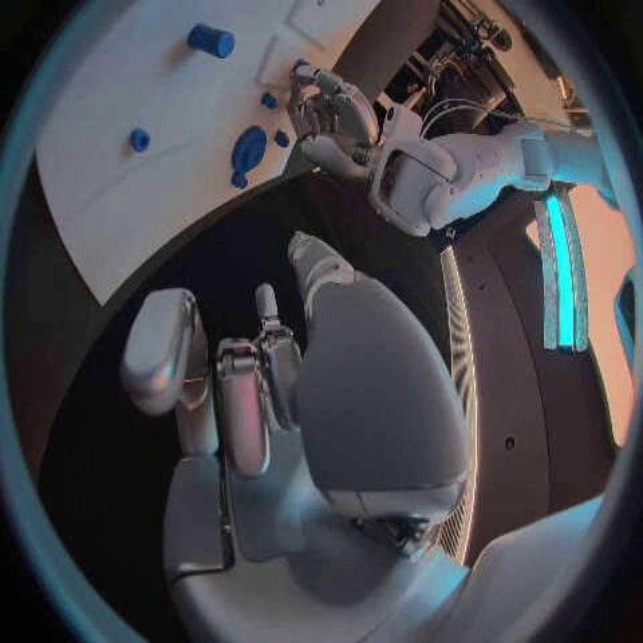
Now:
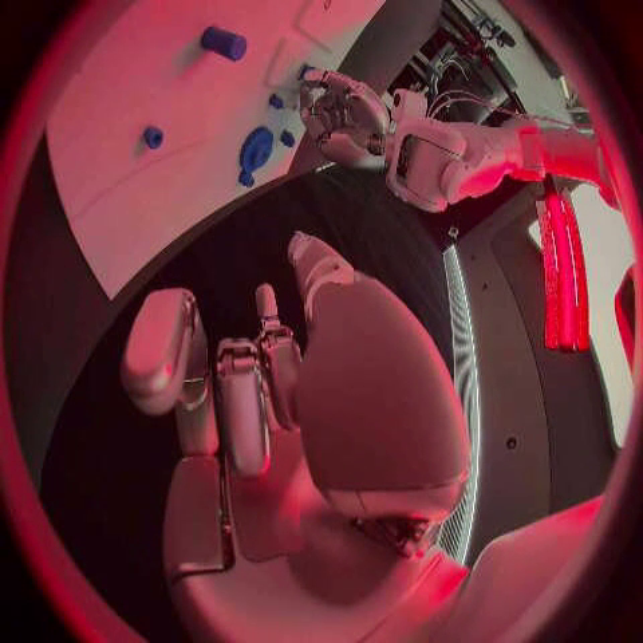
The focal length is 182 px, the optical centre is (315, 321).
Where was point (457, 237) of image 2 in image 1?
[454, 238]
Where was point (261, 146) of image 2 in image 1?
[254, 147]
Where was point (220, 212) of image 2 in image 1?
[213, 213]
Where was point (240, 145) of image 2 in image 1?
[231, 146]
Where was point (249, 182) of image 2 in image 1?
[242, 184]
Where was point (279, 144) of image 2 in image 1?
[272, 144]
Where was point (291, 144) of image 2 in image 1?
[285, 143]
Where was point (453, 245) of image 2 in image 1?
[450, 246]
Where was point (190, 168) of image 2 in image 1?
[182, 170]
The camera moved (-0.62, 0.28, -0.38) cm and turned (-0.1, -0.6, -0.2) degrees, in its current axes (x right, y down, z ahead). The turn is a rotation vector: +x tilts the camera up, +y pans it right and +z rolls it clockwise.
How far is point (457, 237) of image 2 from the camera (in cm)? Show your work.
In image 1: (454, 238)
Lens distortion: too large to triangulate
Depth ≈ 214.6 cm
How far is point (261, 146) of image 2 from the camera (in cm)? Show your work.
In image 1: (254, 147)
Lens distortion: too large to triangulate
Depth ≈ 20.7 cm
